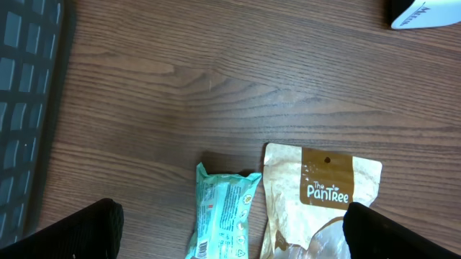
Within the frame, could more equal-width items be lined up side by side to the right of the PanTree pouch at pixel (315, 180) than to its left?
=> no
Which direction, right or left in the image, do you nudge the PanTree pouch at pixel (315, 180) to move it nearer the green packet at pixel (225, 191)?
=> left
